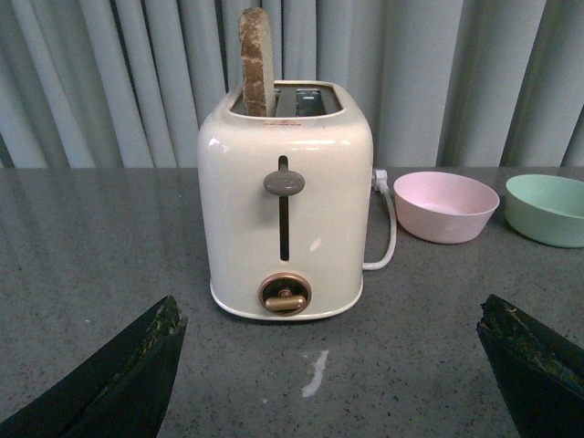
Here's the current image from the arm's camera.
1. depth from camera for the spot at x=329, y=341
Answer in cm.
Roughly 28.8 centimeters.
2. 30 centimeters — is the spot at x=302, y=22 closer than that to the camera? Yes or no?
No.
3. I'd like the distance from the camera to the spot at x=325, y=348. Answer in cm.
I'd say 28.3 centimeters.
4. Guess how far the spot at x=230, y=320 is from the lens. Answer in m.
Somewhere near 0.308 meters.
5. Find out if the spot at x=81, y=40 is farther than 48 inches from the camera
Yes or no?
No.
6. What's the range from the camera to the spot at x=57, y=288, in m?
The depth is 0.346 meters.
